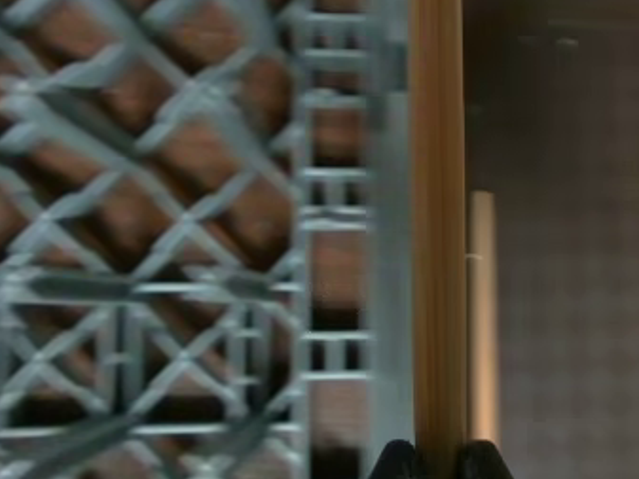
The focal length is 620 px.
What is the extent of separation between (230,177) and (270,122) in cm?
2.9

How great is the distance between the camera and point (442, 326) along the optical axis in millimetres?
85

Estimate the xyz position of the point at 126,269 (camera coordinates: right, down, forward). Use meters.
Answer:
(-0.077, 0.013, 0.271)

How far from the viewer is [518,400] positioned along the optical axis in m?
0.254

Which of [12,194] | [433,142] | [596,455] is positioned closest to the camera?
[433,142]

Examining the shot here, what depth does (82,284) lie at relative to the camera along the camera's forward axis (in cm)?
26.4

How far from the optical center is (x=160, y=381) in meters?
0.252

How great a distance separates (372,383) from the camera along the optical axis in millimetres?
254

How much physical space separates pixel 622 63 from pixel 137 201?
224 millimetres

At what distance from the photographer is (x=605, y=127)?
0.265 meters

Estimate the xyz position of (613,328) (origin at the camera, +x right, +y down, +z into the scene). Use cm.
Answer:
(13.0, 3.9, 25.4)

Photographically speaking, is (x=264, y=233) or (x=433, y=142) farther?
(x=264, y=233)

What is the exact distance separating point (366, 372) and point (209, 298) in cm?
7.0

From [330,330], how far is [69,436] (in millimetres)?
109

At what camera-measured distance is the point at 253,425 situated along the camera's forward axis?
0.828ft

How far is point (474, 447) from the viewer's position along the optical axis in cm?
8.4

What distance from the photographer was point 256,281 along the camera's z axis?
25.6cm

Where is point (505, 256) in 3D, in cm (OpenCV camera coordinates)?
(8.2, 0.7, 26.2)

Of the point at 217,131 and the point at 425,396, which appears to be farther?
the point at 217,131

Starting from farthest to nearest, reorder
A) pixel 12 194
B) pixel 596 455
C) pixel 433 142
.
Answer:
pixel 12 194
pixel 596 455
pixel 433 142

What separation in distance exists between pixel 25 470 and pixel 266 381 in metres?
0.098

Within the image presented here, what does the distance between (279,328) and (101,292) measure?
0.071 metres

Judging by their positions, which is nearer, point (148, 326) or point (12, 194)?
point (148, 326)
